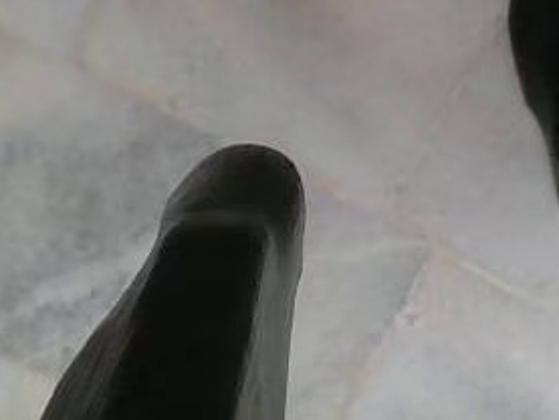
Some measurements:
what depth is the spot at pixel 384,265 at
Answer in a sentence. -> I'd say 66.2 centimetres.
Checking: how far is the spot at pixel 39,291 from my camera right now? Answer in a sentence. -> It's about 73.3 centimetres away.
I'd like the distance from the camera to the spot at pixel 180,97. Tell me briefly. -> Around 66.1 centimetres.
How far would I have to move to get from the spot at pixel 39,291 to the spot at pixel 95,233 in a straight line? Tell me briefly. -> Roughly 7.4 centimetres in a straight line.
